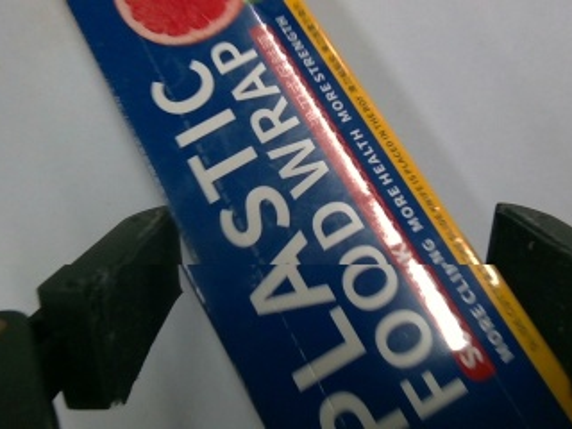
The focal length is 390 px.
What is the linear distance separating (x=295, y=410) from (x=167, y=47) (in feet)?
0.315

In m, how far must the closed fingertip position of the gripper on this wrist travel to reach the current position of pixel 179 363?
0.072

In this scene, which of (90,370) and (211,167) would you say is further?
(211,167)

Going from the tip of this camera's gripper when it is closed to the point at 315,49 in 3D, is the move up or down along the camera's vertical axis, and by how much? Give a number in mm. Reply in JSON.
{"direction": "up", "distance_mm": 49}

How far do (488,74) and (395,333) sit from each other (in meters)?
0.114

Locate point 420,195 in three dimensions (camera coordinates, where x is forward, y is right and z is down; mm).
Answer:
(88, 31, -4)

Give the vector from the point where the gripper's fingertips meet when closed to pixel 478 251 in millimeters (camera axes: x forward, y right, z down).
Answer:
(17, 49, 6)

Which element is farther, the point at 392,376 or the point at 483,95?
the point at 483,95

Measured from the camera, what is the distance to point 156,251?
8.6 centimetres

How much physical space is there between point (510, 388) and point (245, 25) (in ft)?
0.350

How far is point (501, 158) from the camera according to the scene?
0.136m

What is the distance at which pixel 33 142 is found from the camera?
0.151m

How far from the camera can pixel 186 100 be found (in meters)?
0.100

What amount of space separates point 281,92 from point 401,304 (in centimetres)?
5.8

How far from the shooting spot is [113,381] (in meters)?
0.072

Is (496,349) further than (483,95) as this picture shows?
No

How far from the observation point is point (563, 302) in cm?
7.1

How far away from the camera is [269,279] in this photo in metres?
0.088

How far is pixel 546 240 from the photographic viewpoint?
0.244 feet

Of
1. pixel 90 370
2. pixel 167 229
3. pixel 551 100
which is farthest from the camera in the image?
pixel 551 100

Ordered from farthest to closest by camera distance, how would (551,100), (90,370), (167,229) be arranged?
(551,100), (167,229), (90,370)

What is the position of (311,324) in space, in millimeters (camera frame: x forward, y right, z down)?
(85, 6, 24)

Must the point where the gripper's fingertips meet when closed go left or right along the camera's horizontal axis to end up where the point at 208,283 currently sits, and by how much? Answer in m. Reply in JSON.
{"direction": "left", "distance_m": 0.034}

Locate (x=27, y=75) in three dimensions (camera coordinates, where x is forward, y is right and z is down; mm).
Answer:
(157, -100, -54)

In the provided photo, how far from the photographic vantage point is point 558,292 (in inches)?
2.84

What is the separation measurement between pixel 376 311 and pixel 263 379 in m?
0.028

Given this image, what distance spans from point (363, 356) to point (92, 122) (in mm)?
130
